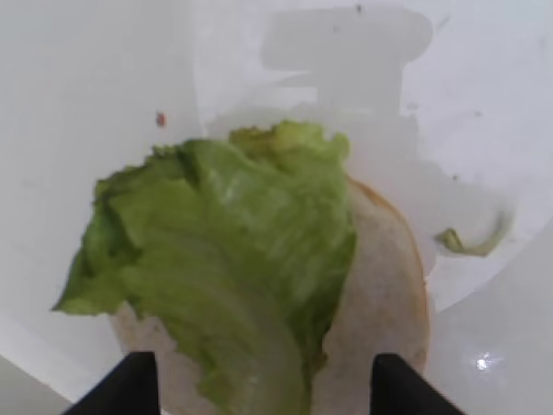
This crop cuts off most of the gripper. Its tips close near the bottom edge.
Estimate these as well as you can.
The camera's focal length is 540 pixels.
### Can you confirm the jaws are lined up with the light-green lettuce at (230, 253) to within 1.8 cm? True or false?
False

